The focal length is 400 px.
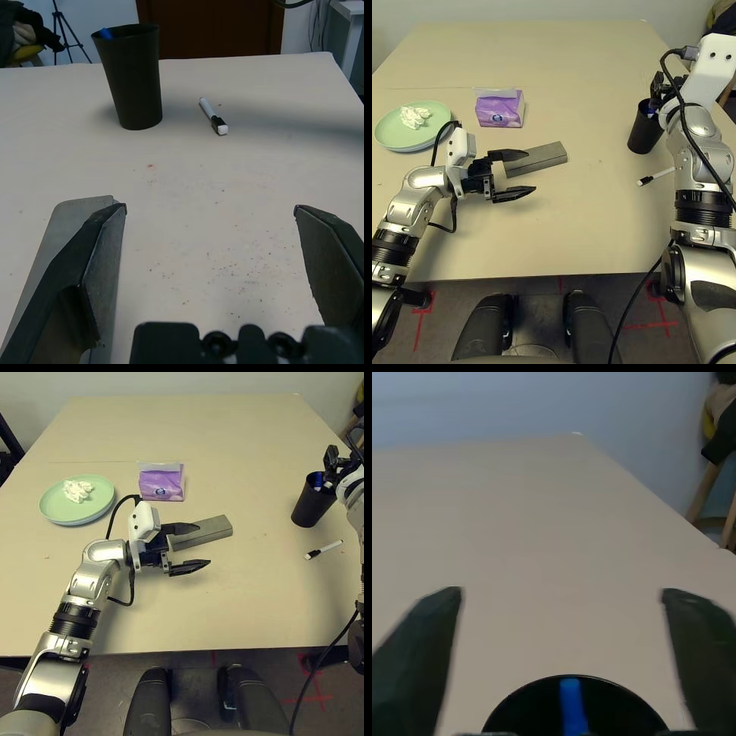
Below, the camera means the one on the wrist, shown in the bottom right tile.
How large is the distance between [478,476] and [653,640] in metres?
0.509

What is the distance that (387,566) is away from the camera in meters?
0.488

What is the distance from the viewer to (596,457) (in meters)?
0.858

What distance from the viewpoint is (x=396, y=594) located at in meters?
0.439

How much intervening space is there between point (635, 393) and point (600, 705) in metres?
1.426

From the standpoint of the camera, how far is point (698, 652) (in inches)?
3.91

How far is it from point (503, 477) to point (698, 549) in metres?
0.391

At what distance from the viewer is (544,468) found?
0.804m

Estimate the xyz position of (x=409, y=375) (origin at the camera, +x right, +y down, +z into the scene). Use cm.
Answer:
(-45.5, -56.4, 121.7)

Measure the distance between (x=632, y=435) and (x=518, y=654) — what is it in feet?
4.330

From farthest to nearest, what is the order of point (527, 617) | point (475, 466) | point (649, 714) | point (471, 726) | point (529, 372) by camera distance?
point (529, 372)
point (475, 466)
point (527, 617)
point (471, 726)
point (649, 714)

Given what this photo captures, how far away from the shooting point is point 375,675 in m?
0.077

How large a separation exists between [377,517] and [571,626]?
1.273 ft

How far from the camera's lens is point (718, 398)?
4.478 feet

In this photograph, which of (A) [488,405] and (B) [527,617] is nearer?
(B) [527,617]

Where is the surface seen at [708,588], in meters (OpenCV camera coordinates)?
(0.174, 0.039, 0.459)

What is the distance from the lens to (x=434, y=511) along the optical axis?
627 mm

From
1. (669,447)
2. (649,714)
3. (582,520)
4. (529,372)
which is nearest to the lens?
(649,714)

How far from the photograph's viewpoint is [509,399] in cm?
133.7

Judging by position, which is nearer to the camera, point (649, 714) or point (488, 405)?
point (649, 714)

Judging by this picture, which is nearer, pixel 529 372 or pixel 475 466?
pixel 475 466

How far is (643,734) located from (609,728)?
0.73 inches

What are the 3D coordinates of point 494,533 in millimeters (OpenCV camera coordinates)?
(-86, -29, 564)
